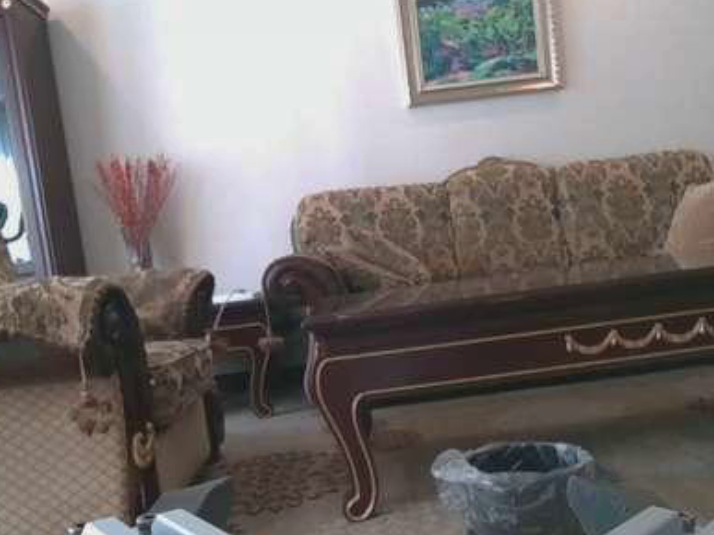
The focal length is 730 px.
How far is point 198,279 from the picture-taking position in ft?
7.77

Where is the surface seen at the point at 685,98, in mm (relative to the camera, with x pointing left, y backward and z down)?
(-1712, -3837, -875)

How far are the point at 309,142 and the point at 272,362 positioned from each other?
123.0 centimetres

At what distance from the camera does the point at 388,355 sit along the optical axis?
1.72 meters

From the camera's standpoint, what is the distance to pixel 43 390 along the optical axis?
154.2cm

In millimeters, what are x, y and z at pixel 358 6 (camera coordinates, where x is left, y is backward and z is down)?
(-10, -3826, -1328)

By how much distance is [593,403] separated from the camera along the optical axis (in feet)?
8.48

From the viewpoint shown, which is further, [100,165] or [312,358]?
[100,165]

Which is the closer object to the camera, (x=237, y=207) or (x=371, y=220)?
(x=371, y=220)

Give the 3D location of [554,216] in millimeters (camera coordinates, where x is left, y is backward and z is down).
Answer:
(-959, -3553, -242)

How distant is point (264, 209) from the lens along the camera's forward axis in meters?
3.85

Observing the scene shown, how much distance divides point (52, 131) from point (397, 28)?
1.81 meters

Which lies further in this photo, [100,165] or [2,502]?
[100,165]

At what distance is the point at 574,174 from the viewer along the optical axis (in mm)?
3570

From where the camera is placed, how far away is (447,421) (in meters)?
2.61

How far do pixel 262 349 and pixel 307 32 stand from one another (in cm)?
175.2

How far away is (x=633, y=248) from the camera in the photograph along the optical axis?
3406 mm

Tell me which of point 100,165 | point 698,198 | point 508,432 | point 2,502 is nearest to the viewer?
point 2,502

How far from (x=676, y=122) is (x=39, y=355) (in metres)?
3.46

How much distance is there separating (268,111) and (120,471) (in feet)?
8.51

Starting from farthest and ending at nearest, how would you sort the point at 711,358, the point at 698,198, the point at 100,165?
the point at 100,165 > the point at 698,198 > the point at 711,358

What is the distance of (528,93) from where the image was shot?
3.84 m

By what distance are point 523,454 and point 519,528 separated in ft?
0.72
